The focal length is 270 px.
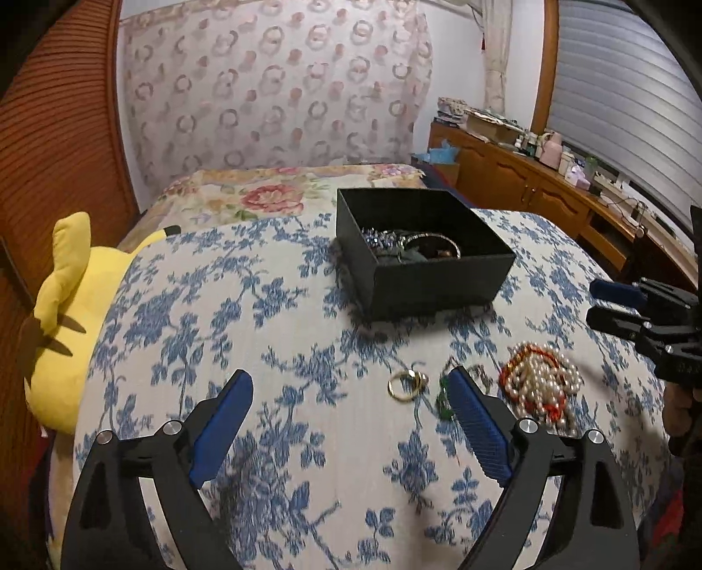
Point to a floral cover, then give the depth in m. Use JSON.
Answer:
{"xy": [272, 197], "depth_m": 1.007}

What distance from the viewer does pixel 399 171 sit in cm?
130.4

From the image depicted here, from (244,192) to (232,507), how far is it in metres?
1.181

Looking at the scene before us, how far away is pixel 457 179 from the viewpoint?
1752 mm

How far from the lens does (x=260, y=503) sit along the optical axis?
0.109m

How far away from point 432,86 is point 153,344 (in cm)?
244.8

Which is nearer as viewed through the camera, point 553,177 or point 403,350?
point 403,350

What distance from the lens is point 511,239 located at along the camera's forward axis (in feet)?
1.073

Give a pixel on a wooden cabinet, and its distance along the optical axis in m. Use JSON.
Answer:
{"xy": [549, 197], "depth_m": 1.081}

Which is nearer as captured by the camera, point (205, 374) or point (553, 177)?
point (205, 374)

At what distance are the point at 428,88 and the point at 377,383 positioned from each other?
234.3cm

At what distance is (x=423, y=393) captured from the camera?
16.7 cm

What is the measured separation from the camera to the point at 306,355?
0.600 ft

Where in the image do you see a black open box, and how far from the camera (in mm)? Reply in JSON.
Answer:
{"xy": [439, 281], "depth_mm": 190}

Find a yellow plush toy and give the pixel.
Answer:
(66, 316)

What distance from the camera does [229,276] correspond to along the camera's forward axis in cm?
23.7

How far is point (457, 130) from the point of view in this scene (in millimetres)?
1629

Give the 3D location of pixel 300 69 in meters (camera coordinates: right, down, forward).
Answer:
(-0.349, -1.594, 1.355)

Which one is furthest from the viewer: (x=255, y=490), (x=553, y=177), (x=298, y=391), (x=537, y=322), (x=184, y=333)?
(x=553, y=177)

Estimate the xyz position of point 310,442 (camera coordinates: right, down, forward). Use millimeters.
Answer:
(-23, 83, 140)

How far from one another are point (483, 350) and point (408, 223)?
16.3 centimetres
